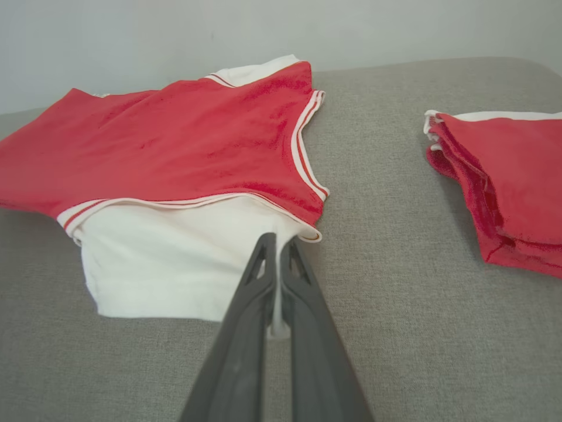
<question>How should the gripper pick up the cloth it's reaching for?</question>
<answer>Pinch the edge gently and lift slowly.</answer>
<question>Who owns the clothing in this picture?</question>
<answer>The photo can't show that.</answer>
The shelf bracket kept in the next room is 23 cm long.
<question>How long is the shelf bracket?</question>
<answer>23 cm</answer>
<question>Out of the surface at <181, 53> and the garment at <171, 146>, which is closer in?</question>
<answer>The garment at <171, 146>.</answer>
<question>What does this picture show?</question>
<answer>A dark gripper is at the edge of a red and white garment spread on a grayish surface, with a folded piece of red and white fabric to the right.</answer>
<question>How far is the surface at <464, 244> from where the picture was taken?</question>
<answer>Approximately 21.6 centimetres.</answer>
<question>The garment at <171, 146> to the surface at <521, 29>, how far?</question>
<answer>Approximately 61.7 centimetres.</answer>
